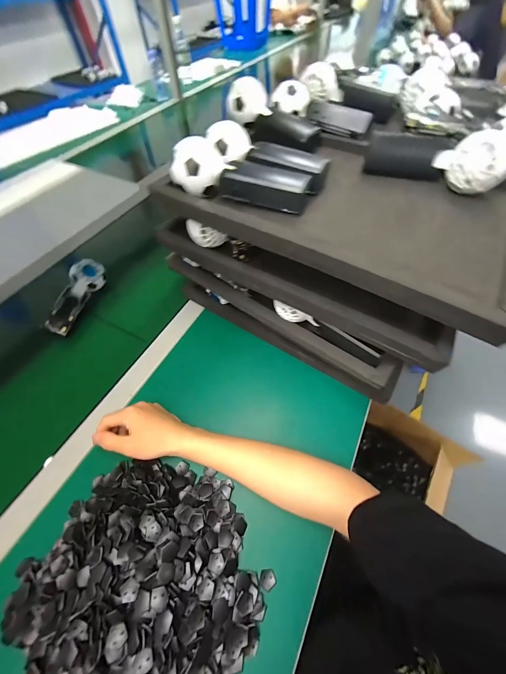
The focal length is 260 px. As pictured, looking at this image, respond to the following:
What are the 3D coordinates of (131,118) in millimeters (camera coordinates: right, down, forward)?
(-564, -1014, 1195)

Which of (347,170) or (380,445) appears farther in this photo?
(380,445)

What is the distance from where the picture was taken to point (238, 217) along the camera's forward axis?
0.30 metres

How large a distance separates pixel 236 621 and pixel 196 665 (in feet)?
0.16

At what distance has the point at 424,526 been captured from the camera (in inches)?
9.44

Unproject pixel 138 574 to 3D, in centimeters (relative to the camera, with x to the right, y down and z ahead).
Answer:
(-12.1, 25.2, 27.3)

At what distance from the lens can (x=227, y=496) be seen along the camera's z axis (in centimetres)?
34.4

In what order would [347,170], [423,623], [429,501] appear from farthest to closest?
1. [429,501]
2. [347,170]
3. [423,623]

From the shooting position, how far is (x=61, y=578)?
0.30 m

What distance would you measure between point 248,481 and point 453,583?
208 mm

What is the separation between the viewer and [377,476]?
0.88 m

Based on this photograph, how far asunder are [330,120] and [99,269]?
0.51 meters

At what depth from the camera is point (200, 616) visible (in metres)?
0.27

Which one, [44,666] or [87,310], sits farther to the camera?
[87,310]

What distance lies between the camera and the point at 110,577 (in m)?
0.27

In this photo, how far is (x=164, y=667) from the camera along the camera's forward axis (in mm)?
249

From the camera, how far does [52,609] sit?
28.0 cm

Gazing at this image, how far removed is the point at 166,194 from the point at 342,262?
0.776 ft

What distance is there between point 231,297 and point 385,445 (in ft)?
2.77

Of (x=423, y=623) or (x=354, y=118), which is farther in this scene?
(x=354, y=118)

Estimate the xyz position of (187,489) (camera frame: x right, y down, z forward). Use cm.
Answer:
(-8.9, 20.5, 34.7)

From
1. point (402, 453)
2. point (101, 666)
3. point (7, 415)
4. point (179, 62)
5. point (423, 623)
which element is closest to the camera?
point (423, 623)

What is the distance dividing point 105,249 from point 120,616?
42.59 inches
